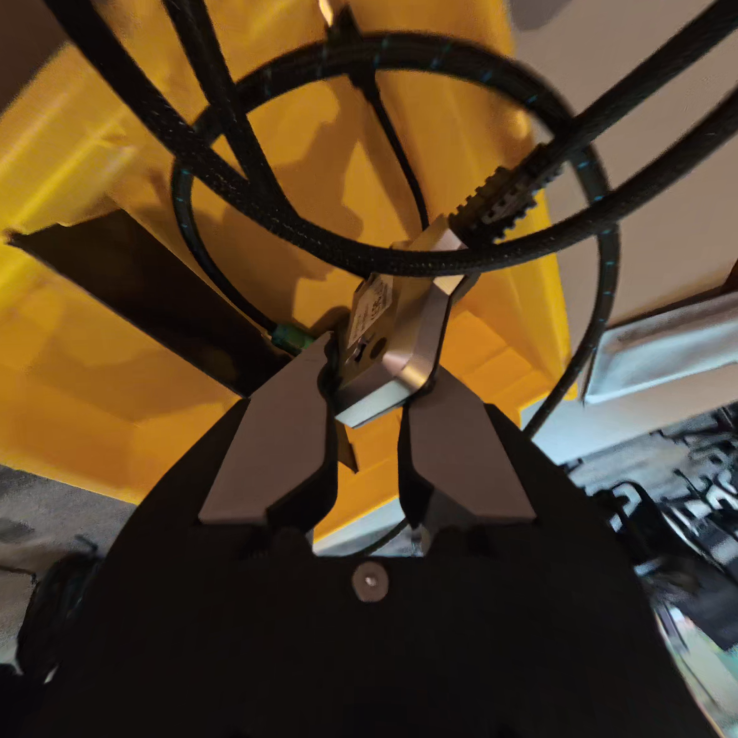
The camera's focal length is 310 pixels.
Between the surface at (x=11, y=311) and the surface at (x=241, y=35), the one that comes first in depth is the surface at (x=241, y=35).
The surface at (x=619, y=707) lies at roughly 3.8 centimetres from the camera.
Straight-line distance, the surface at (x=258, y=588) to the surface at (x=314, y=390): 5.6 centimetres.
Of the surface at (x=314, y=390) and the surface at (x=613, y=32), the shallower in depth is the surface at (x=314, y=390).
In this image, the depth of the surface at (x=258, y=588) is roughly 4.9 centimetres.
